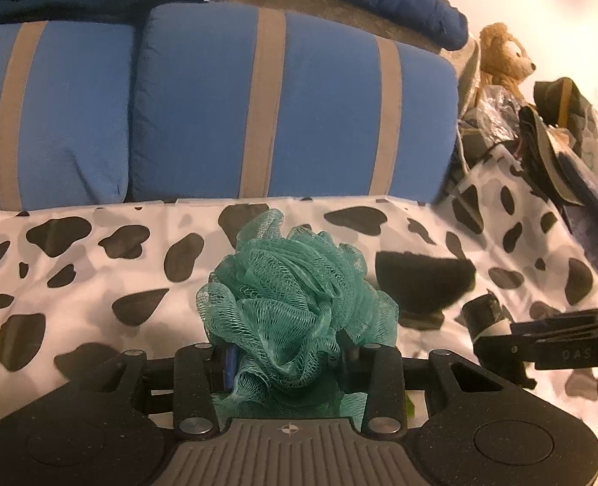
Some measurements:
Do you see a cow-print sheet anywhere? Return a boolean.
True
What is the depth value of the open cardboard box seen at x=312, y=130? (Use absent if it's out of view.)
absent
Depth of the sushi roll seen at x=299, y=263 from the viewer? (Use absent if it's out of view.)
absent
Find the depth of point x=164, y=186.
0.437 m
